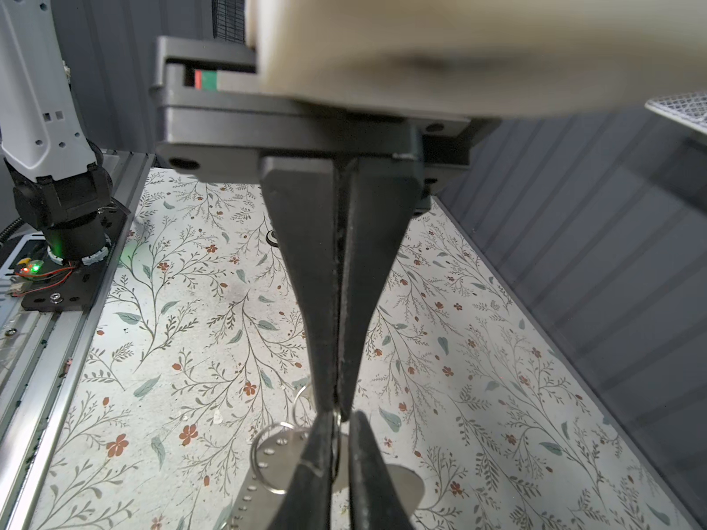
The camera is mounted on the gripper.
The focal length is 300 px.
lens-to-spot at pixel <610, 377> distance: 0.516 metres
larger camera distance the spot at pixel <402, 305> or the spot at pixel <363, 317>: The spot at pixel <402, 305>
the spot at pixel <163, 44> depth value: 0.074 metres
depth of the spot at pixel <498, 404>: 0.446 metres
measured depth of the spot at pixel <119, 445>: 0.290 metres
